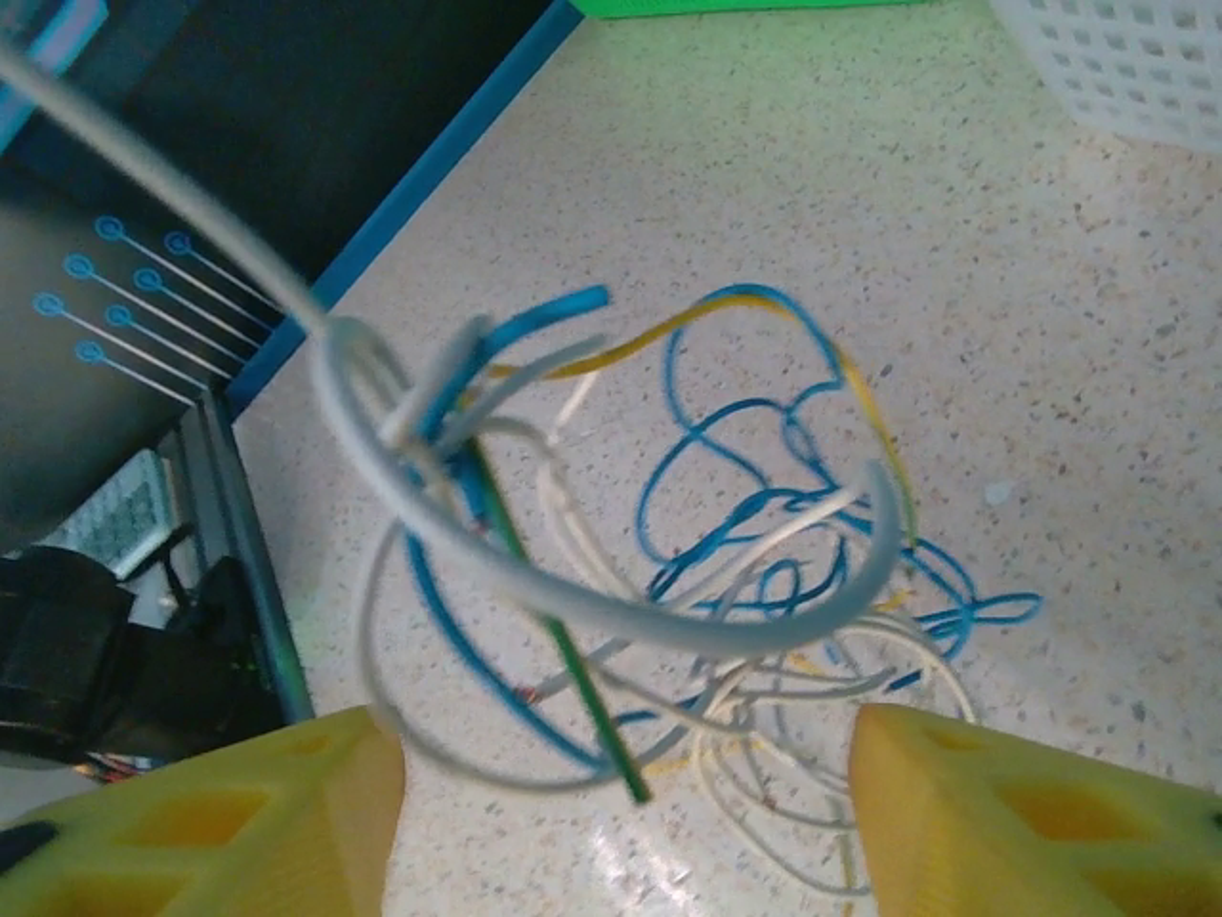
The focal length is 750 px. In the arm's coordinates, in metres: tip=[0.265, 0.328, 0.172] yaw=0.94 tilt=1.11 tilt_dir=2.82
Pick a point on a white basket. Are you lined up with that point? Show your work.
White basket: pixel (1131, 65)
Where the gripper would land if it went straight down: (925, 849)
Gap right in the image ~ 0.115 m
Gap up in the image ~ 0.195 m
Image right, in the arm's axes = (cos(yaw), sin(yaw)) = (cos(0.94), sin(0.94)) = (0.590, 0.808)
Image up, in the arm's axes = (-sin(yaw), cos(yaw)) = (-0.808, 0.590)
Move = gap right * image right + gap up * image up = 0.115 * (0.590, 0.808) + 0.195 * (-0.808, 0.590) = (-0.090, 0.208) m
New position = tip + move = (0.265, 0.328) + (-0.090, 0.208) = (0.175, 0.536) m
Length of the move = sqrt((-0.090)**2 + 0.208**2) = 0.227 m
Lined up (within 0.02 m)? 0.227 >= 0.02, so no
